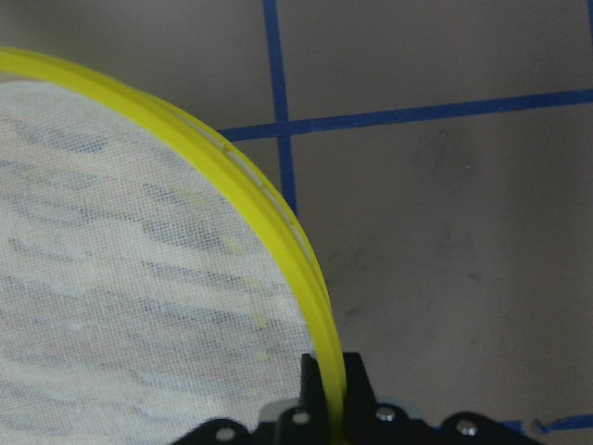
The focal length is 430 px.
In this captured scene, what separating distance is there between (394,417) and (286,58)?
0.897 ft

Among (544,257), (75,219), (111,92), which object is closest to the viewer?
(111,92)

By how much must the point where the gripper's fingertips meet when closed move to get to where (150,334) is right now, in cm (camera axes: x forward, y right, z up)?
(0.1, -6.8, 1.7)

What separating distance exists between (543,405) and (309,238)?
0.699ft

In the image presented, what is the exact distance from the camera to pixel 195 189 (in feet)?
0.491

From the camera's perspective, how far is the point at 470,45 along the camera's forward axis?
0.314 m

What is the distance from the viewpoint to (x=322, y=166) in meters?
0.321

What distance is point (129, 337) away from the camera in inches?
6.35

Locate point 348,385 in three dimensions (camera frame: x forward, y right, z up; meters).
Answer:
(0.133, 0.015, -0.051)

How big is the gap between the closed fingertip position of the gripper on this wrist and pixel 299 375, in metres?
0.014

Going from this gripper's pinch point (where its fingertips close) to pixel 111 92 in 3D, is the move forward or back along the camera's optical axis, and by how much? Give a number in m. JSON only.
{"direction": "back", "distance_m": 0.043}

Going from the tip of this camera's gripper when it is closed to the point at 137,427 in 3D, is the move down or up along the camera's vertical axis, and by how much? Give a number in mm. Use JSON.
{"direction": "down", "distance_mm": 20}

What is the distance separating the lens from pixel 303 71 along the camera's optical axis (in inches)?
12.61

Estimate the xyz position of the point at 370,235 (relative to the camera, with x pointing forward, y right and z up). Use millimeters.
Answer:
(320, 51, -12)

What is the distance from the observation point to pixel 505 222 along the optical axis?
31.5 cm

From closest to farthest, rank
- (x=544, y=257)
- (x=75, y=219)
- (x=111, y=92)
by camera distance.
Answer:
(x=111, y=92), (x=75, y=219), (x=544, y=257)

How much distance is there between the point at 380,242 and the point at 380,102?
104 mm

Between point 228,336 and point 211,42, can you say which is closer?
point 228,336

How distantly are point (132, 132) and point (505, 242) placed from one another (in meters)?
0.272

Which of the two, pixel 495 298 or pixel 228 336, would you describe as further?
pixel 495 298

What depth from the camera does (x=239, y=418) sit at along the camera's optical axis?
0.530 ft

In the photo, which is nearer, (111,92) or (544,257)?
(111,92)

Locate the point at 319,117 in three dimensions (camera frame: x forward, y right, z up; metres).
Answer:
(0.321, 0.013, 0.077)

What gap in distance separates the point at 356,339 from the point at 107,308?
8.14 inches

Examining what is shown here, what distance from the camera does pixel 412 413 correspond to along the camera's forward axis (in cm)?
11.5

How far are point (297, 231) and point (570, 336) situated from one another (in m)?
0.276

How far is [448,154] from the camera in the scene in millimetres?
316
